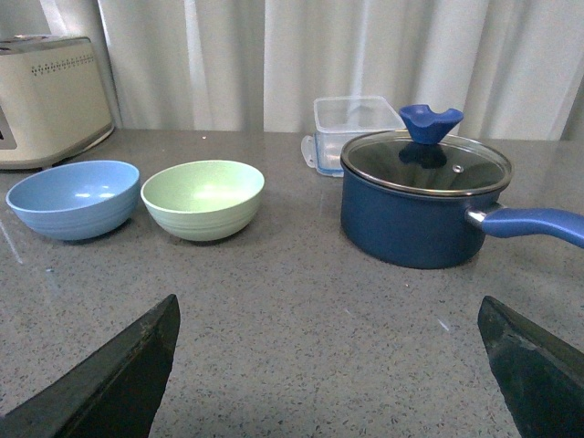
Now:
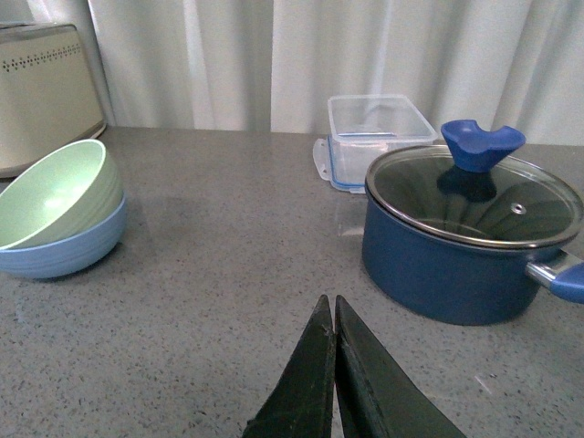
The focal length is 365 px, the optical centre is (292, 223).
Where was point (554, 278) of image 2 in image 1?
[483, 218]
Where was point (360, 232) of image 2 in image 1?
[340, 203]
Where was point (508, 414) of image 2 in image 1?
[451, 324]
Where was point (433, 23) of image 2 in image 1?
[404, 33]
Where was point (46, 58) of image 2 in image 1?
[66, 65]
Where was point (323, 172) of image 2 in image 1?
[310, 161]
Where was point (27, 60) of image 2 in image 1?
[51, 66]
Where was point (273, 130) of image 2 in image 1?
[266, 129]
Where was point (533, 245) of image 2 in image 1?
[469, 193]
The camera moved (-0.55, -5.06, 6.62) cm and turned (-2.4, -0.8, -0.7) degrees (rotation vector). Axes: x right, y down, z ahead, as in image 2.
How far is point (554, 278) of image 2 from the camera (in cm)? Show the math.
In image 1: (483, 218)
Lens distortion: small
Without the rotation = (483, 218) rotated by (2.4, 0.8, 0.7) degrees = (490, 205)
Parallax in y = 205 - 278 = -73 px
Pixels from centre = 205 - 223 = -18 px
Depth = (focal length × move down - pixels from centre × move ahead) / parallax = (365 × (-5.06) - (-18) × 6.62) / (-73) = (-1846.9 - (-119.16)) / (-73) = -1727.74 / (-73) = 23.7 cm
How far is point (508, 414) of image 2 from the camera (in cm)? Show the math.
In image 1: (451, 324)
Lens distortion: small
Without the rotation = (451, 324) rotated by (2.4, 0.8, 0.7) degrees = (454, 310)
Parallax in y = 310 - 414 = -104 px
Pixels from centre = 310 - 223 = 87 px
Depth = (focal length × move down - pixels from centre × move ahead) / parallax = (365 × (-5.06) - 87 × 6.62) / (-104) = (-1846.9 - 575.94) / (-104) = -2422.84 / (-104) = 23.3 cm
